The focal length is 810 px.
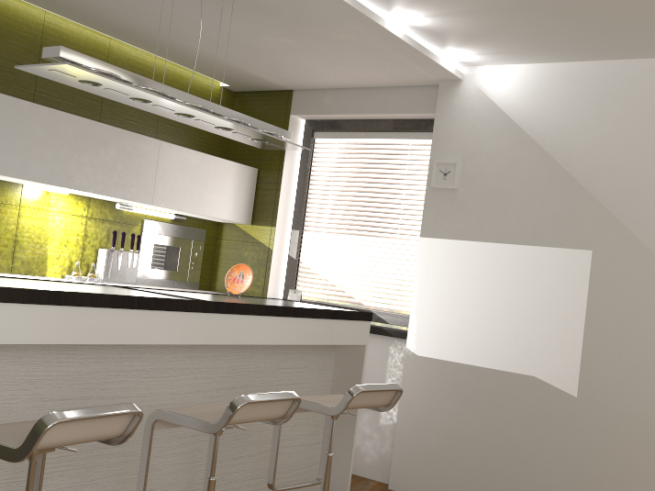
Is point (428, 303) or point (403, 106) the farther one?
point (403, 106)

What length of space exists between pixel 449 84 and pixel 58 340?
10.7 ft

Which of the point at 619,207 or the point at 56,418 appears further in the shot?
the point at 619,207

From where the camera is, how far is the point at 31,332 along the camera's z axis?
2.83 meters

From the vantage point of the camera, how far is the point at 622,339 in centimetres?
458

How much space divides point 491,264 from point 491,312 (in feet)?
0.96

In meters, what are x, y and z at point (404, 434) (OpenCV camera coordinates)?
(0.49, 1.21, 5.23)

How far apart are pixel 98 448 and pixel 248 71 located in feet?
10.2

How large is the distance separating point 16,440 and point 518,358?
332 cm

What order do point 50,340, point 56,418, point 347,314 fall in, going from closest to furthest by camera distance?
point 56,418, point 50,340, point 347,314

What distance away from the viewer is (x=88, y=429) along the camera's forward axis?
2.31 metres

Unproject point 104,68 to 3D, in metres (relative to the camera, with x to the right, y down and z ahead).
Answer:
(-0.93, -0.74, 3.37)

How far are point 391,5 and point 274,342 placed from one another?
185cm

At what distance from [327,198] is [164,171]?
131 cm

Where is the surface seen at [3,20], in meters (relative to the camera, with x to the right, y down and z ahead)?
(-1.87, -1.30, 4.65)

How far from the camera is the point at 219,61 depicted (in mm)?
5505

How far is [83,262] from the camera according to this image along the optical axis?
5.29 meters

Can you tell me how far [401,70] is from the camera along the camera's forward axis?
5199mm

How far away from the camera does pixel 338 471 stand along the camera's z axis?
484 cm

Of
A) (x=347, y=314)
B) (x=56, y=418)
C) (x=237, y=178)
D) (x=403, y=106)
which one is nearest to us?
(x=56, y=418)

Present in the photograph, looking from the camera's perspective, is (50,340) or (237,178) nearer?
(50,340)

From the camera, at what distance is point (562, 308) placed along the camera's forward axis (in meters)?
4.77

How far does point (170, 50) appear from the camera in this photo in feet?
17.6
